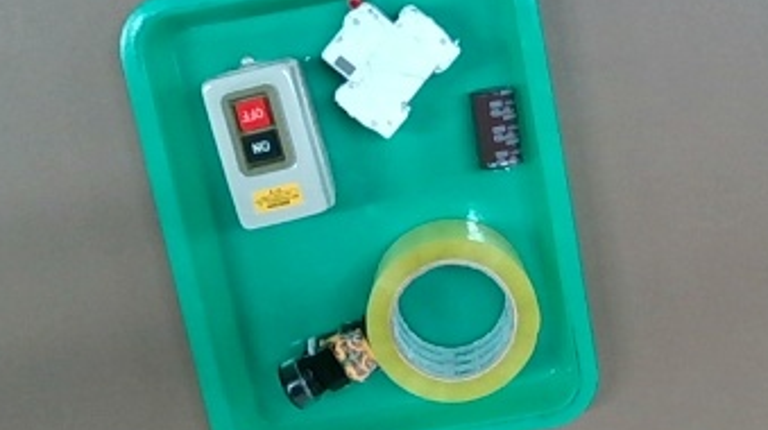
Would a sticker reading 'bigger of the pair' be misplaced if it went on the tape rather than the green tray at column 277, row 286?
Yes.
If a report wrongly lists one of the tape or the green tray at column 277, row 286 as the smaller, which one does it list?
The green tray.
